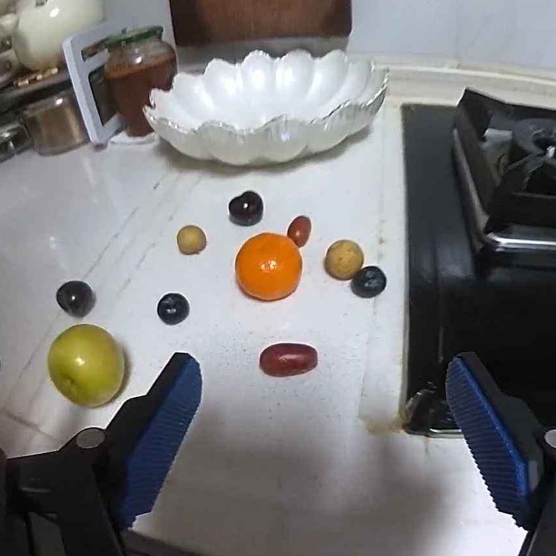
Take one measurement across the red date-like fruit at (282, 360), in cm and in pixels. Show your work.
Actual size ≈ 3.3 cm
Edge pixels: (259, 360), (317, 360)
Size in the image = 317 − 259 = 58 px
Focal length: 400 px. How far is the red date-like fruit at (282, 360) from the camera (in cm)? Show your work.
Depth = focal length × actual size / size in the image = 400 × 3.3 / 58 = 22.8 cm
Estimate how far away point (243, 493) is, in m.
0.166
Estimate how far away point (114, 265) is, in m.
0.301
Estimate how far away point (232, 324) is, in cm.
25.0
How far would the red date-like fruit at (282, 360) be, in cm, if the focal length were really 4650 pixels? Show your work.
Depth = focal length × actual size / size in the image = 4650 × 3.3 / 58 = 264.6 cm
